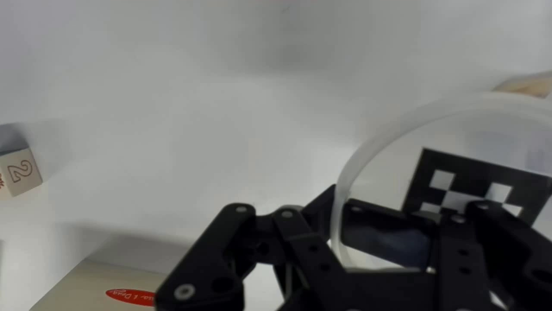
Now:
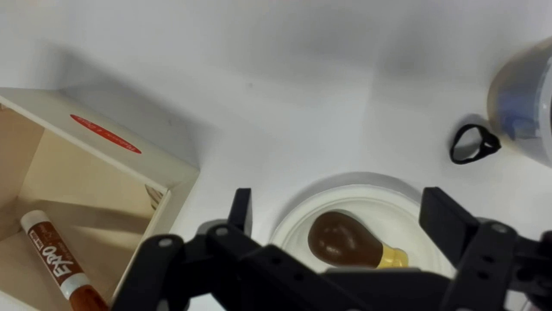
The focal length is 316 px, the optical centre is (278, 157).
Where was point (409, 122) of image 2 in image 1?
hidden
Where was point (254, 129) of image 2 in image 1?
hidden
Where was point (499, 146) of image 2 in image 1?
hidden
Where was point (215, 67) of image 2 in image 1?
[216, 198]
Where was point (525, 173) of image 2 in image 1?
hidden
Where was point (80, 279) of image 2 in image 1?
out of view
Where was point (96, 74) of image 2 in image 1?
[112, 236]
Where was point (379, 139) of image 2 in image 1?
hidden
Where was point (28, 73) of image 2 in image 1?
[51, 253]
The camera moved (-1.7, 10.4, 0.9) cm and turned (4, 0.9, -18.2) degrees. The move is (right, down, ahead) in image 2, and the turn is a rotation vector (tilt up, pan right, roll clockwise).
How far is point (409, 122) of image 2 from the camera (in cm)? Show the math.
Match in image 1: hidden, so can't triangulate
Estimated depth ~ 24.7 cm
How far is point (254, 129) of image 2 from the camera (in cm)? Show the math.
Match in image 1: hidden, so can't triangulate
Estimated depth ~ 25.5 cm
